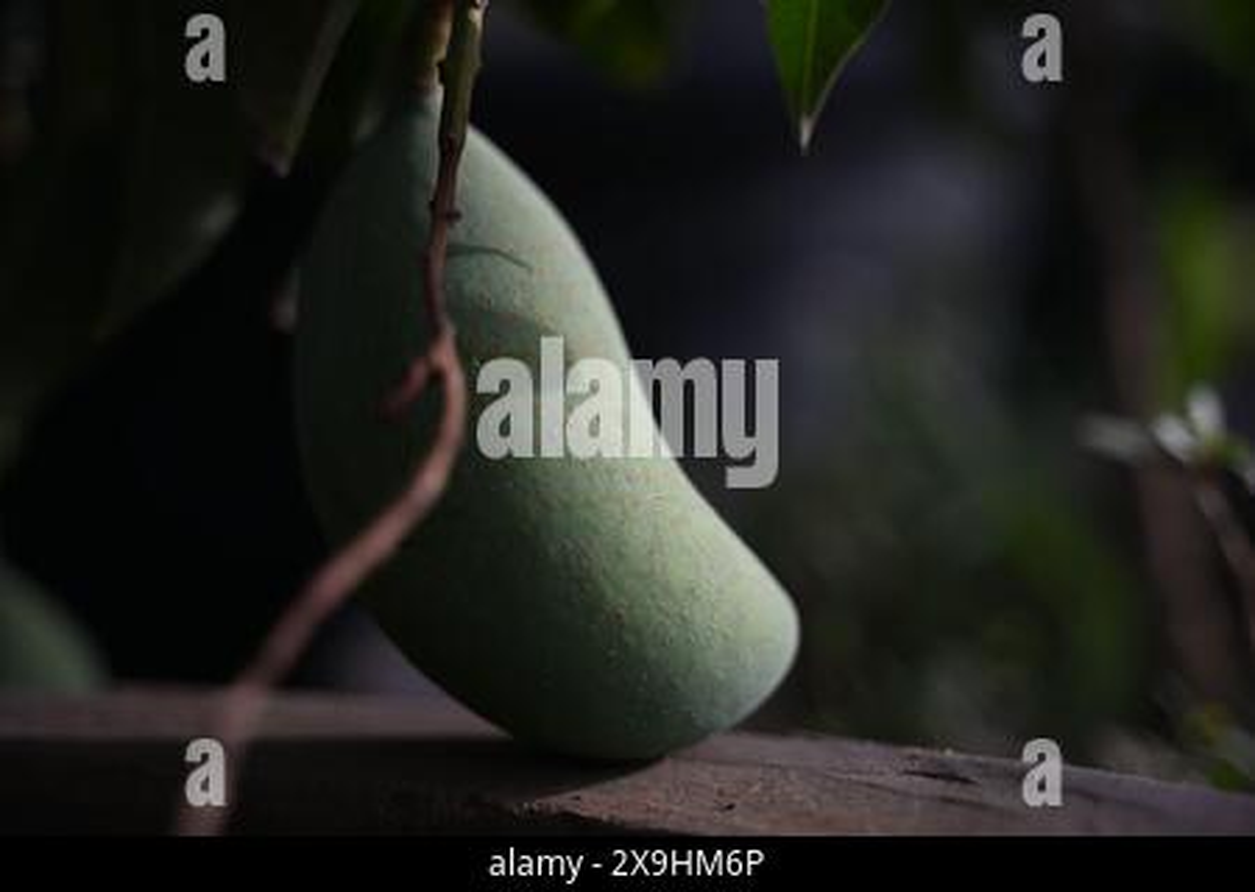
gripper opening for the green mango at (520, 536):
0.067 m
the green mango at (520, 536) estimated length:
0.130 m
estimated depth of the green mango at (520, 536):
0.570 m
